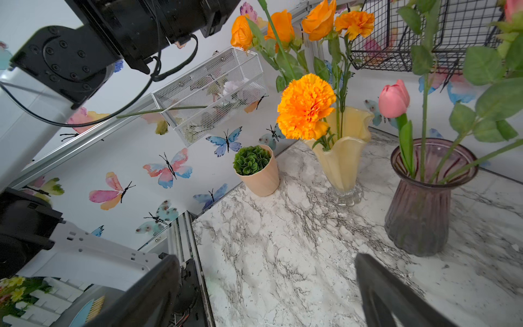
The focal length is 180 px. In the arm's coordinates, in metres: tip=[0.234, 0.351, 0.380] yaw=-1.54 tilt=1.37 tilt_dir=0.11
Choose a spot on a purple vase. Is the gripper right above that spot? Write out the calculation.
Purple vase: at (421, 209)
Spot straight below the gripper: below the image
Gap right in the image ≈ 0.189 m
Gap up in the image ≈ 0.145 m
Image right, in the arm's axes = (cos(yaw), sin(yaw)) = (cos(-1.54), sin(-1.54)) = (0.031, -1.000)
Image up, in the arm's axes = (-sin(yaw), cos(yaw)) = (1.000, 0.031)
Move = gap right · image right + gap up · image up = 0.189 · (0.031, -1.000) + 0.145 · (1.000, 0.031) = (0.151, -0.185) m
Goal = tip + move = (0.234, 0.351) + (0.151, -0.185) = (0.385, 0.166) m
Length of the move = √(0.151² + (-0.185)²) = 0.239 m
Lined up (within 0.02 m)? 0.239 ≥ 0.02, so no
